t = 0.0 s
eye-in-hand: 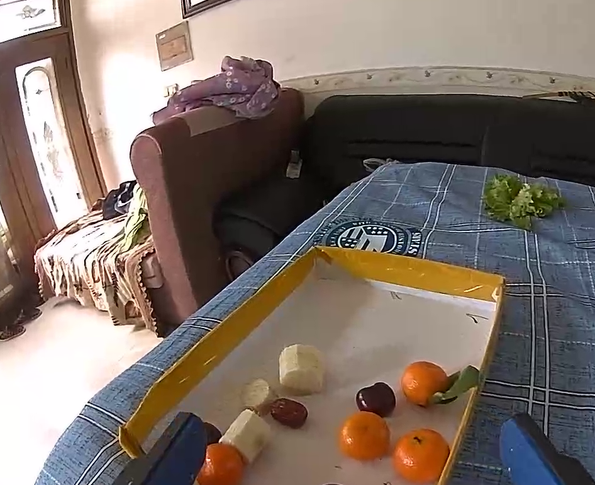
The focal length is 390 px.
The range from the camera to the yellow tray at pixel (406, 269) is 41.4 centimeters.
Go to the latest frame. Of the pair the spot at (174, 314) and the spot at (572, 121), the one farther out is the spot at (174, 314).
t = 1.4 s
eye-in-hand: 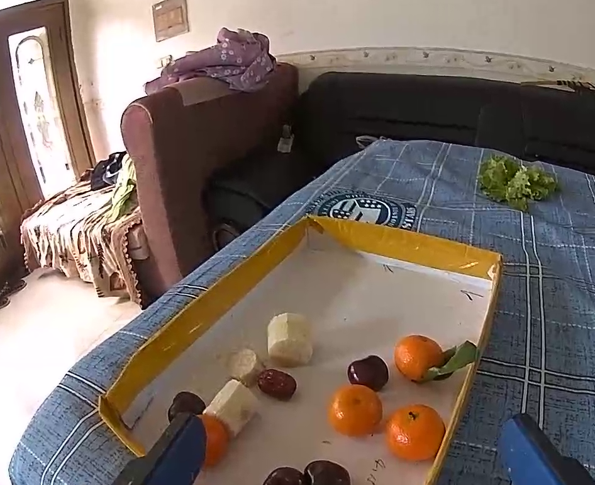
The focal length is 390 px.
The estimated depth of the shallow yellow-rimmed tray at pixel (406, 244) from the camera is 40.5 centimeters.
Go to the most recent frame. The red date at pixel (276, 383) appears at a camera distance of 27.2 centimeters.
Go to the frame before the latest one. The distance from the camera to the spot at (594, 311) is 32.5 centimeters.
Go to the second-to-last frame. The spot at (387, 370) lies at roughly 31.7 centimeters from the camera.
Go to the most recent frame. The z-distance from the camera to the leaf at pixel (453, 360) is 23.7 centimeters.
